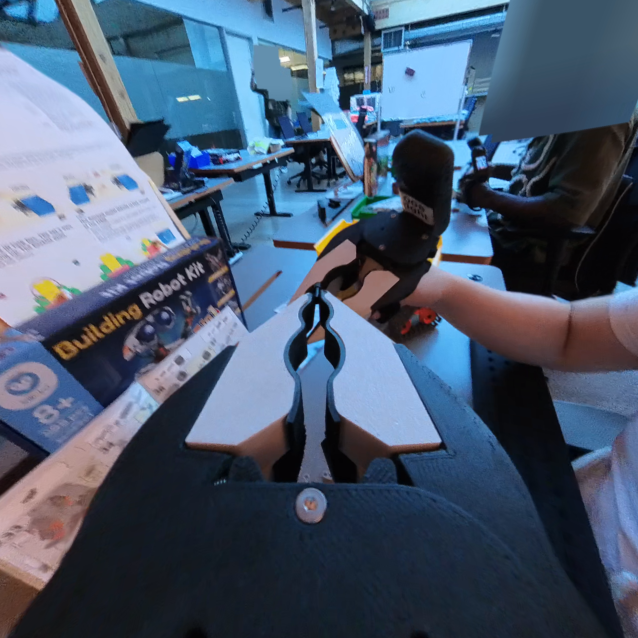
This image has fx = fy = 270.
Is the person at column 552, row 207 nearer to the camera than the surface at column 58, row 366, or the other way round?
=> The surface at column 58, row 366
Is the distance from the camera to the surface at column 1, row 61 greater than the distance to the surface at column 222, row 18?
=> No
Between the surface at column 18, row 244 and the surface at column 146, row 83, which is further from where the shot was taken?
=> The surface at column 146, row 83
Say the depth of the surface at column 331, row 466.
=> 14.0 inches
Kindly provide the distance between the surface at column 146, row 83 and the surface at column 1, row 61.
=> 196.0 inches
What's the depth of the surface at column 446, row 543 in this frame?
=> 1.8 inches
